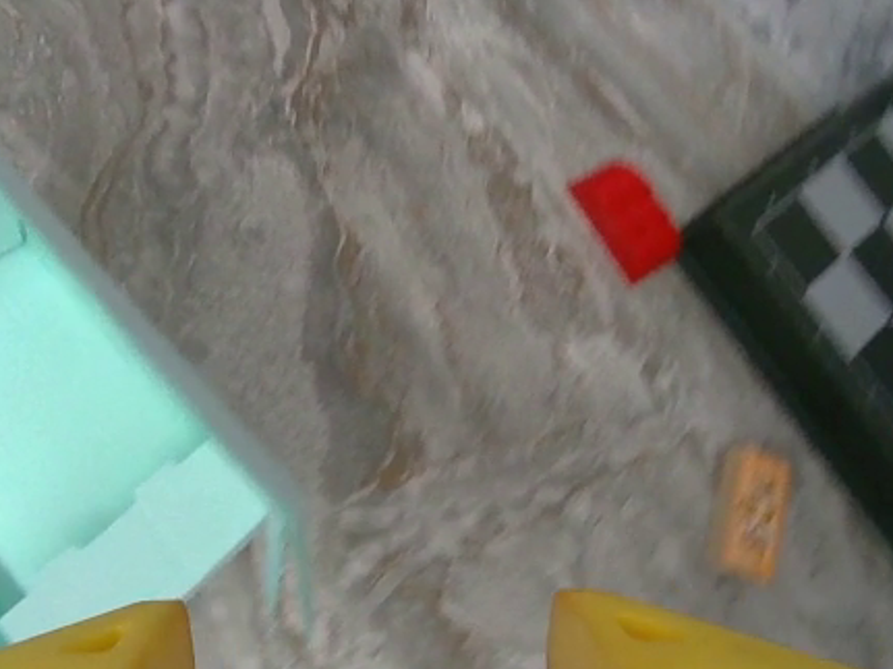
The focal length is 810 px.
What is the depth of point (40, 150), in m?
0.35
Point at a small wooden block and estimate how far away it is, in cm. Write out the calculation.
Location: (755, 477)
Edge pixels: (739, 577), (762, 448)
Apparent size = sqrt((762 - 739)^2 + (577 - 448)^2) = 131 px
Actual size: about 6.5 cm
Distance from the camera = focal length * actual size / apparent size = 810 * 6.5 / 131 = 40.2 cm
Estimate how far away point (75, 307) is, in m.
0.34
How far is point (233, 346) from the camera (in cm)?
35.5
